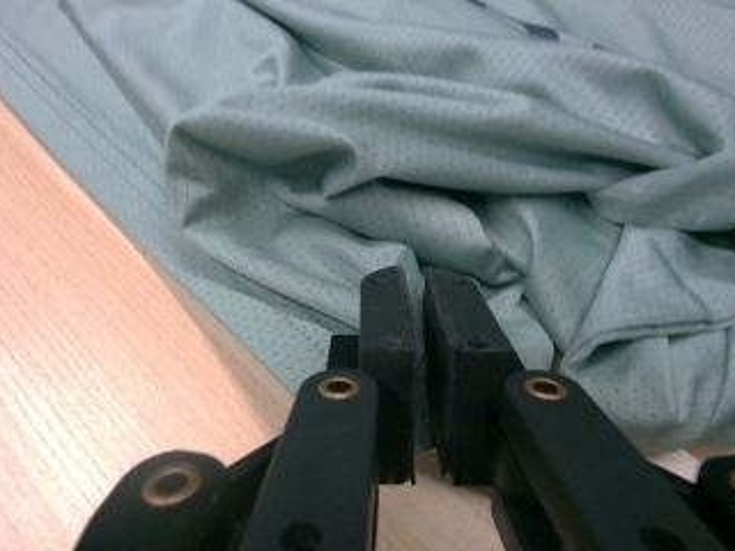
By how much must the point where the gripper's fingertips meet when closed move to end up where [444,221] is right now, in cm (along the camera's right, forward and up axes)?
(1.0, 1.2, 2.0)

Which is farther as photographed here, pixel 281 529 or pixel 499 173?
pixel 499 173

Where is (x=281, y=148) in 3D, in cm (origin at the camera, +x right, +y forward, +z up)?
(-2.1, 12.4, 3.2)

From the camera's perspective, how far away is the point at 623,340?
102 mm

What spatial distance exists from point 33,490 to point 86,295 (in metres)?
0.056

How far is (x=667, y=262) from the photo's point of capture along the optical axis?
111 mm

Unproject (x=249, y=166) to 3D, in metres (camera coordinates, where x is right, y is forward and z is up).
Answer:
(-0.032, 0.135, 0.030)

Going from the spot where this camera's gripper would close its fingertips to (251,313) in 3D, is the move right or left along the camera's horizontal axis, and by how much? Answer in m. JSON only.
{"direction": "left", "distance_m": 0.039}

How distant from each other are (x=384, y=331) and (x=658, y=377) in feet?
0.181

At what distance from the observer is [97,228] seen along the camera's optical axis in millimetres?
167

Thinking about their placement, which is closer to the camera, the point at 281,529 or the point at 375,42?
the point at 281,529

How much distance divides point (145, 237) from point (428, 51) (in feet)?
0.371

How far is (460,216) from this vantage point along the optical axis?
4.92 inches

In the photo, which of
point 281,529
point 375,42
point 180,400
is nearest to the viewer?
point 281,529

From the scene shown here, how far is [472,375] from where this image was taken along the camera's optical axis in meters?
0.077

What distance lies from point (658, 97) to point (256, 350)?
0.141 m

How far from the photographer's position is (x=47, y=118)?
194mm

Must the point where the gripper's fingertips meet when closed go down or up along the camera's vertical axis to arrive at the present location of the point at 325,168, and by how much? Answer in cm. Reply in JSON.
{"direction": "up", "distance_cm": 3.5}

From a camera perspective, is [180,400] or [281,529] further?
[180,400]

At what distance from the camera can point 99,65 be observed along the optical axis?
0.208m

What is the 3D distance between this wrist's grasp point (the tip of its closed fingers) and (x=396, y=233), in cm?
2.5

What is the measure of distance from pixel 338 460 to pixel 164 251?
12.3 cm

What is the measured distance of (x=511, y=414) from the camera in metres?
0.069

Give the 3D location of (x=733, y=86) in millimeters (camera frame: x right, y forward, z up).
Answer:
(133, 179, 69)

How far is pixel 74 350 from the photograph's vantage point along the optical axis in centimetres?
14.5

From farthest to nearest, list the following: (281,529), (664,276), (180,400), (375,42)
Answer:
1. (375,42)
2. (180,400)
3. (664,276)
4. (281,529)

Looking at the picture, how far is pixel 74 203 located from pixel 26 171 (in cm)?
2.7
